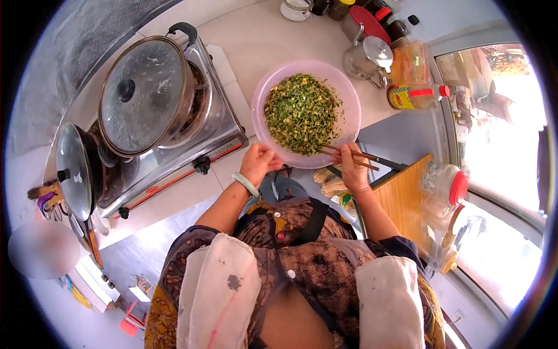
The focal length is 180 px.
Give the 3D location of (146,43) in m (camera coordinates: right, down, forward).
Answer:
(-0.264, -0.256, 0.217)

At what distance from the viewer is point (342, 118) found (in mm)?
493

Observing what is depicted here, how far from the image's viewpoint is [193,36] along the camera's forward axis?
0.232m

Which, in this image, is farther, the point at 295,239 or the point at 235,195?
the point at 235,195

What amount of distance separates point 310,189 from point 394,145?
685mm

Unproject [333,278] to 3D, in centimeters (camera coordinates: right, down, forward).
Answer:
(6.7, 12.9, 17.9)

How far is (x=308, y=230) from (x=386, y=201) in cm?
39.9

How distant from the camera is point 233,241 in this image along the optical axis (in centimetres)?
19.7

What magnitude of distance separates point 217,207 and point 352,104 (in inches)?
16.71

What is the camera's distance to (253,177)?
15.01 inches

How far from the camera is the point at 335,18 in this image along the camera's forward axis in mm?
422

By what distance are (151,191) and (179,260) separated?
0.343m

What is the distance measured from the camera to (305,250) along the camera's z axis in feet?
0.716

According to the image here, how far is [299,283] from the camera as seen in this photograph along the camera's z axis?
0.580ft

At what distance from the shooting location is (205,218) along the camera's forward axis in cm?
34.0

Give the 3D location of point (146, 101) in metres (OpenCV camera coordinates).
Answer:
(-0.230, -0.122, 0.235)

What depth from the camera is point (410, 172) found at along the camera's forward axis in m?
0.504

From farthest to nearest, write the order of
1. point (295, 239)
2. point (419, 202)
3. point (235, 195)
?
point (419, 202) → point (235, 195) → point (295, 239)

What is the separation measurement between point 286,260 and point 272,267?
0.064ft

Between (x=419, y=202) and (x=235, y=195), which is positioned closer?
(x=235, y=195)

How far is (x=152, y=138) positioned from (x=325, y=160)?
40.2cm

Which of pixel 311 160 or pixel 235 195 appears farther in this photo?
pixel 311 160

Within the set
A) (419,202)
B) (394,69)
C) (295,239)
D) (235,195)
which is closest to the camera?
(295,239)
